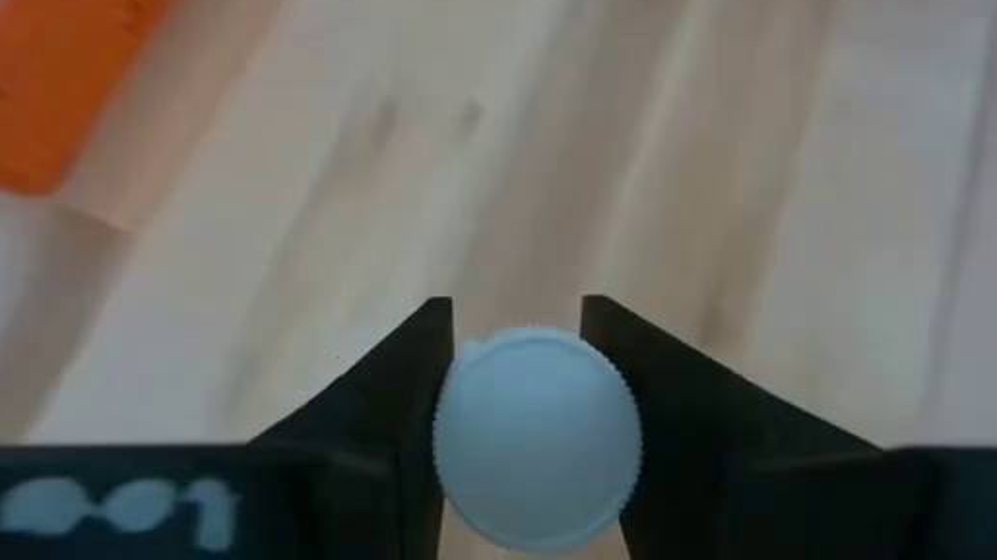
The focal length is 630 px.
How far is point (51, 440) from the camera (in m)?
0.173
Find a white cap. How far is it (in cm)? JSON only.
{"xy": [538, 417], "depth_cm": 7.3}
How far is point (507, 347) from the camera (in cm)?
7.7
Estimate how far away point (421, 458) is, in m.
0.073
